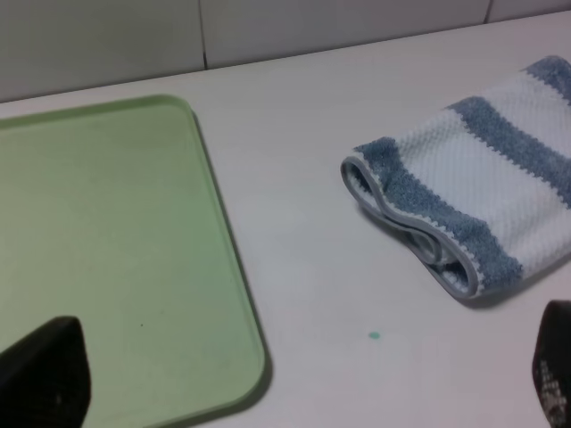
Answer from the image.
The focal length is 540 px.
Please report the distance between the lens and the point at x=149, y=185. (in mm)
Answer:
~531 millimetres
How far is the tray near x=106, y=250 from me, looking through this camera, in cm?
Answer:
~47.6 centimetres
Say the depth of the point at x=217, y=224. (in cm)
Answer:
~49.9 centimetres
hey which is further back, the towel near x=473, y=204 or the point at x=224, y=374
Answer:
the towel near x=473, y=204
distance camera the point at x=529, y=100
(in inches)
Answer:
~22.9 inches
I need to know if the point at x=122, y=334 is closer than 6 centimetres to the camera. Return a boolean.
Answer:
false
